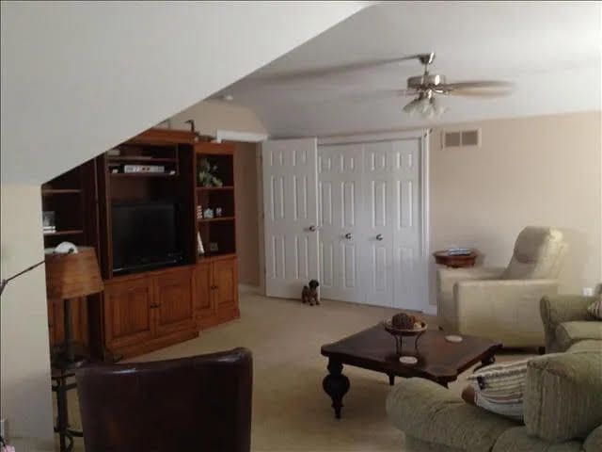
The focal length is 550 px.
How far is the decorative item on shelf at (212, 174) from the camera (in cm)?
563.3
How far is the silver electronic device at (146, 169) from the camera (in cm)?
484.4
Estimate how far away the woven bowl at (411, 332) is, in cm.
328.1
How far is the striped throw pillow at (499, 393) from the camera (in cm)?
188.4
